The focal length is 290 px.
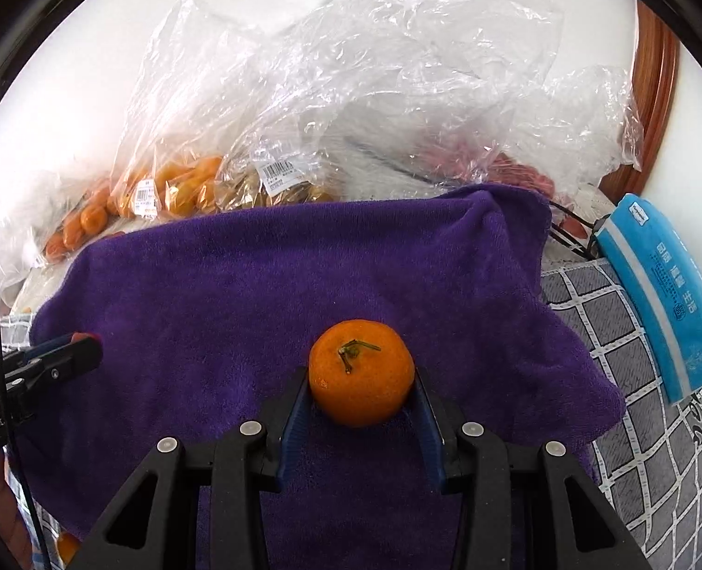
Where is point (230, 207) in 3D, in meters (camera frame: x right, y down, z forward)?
(-0.100, -0.065, 0.217)

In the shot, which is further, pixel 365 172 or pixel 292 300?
pixel 365 172

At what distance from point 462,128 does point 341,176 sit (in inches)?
3.80

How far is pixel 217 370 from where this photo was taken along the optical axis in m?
0.135

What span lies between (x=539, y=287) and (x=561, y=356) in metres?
0.079

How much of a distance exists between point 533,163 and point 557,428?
24.9 cm

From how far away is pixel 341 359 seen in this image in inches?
3.83

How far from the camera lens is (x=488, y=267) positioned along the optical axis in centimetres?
14.3

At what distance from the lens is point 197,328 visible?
15.4 cm

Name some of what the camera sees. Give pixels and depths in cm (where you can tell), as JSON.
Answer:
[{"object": "orange tangerine", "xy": [361, 378], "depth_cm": 9.2}, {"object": "purple towel", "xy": [263, 274], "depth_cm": 17.5}, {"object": "blue tissue pack", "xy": [662, 293]}, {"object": "grey checked cloth", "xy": [634, 427]}]

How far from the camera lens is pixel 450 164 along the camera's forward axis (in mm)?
196

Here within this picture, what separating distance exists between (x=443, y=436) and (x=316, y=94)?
0.695ft

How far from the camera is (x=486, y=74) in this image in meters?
0.121

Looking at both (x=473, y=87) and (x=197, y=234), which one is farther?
(x=197, y=234)

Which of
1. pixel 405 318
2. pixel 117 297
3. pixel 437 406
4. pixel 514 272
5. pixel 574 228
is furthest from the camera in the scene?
pixel 574 228

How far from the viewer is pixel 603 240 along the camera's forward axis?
0.166m

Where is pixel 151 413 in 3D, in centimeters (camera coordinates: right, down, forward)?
(-11.2, 6.9, 11.8)

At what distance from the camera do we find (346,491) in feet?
0.313
